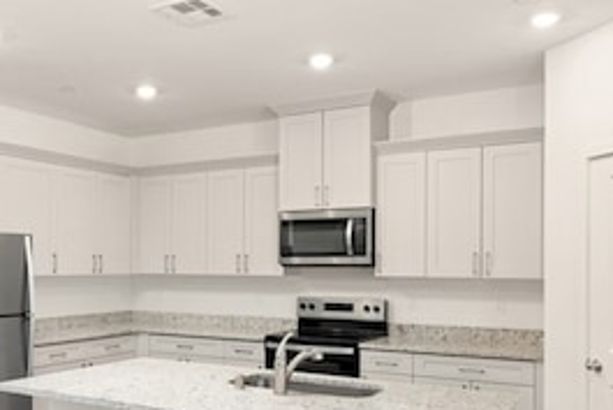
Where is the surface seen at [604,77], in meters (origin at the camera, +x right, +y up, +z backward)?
(1.52, 0.64, -3.84)

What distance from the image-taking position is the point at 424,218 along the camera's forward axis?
5.02m

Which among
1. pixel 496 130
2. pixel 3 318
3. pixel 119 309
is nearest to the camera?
pixel 3 318

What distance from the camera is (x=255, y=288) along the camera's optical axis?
19.5ft

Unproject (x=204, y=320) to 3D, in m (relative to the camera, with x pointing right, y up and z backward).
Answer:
(-0.97, -1.08, -6.12)

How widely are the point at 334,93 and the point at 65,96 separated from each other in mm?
2005

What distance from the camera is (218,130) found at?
6218 mm

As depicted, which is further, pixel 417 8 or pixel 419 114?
pixel 419 114

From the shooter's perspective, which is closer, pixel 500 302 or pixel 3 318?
pixel 3 318

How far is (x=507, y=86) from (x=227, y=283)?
110 inches

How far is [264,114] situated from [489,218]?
205cm

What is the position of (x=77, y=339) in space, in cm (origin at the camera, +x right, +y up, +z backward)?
(-178, -104, -497)

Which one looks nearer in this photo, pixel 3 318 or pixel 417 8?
pixel 417 8

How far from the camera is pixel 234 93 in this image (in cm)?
507

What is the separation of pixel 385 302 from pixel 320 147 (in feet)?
4.29

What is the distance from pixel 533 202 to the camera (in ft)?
15.5

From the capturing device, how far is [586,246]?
3864 mm

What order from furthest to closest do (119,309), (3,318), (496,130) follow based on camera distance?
(119,309) → (496,130) → (3,318)

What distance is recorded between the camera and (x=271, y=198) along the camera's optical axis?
5621 millimetres

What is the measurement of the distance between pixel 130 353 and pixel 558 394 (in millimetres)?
3326

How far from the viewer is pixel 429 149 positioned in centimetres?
503

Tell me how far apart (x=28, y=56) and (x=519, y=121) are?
335cm

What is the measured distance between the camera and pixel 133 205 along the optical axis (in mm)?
6179
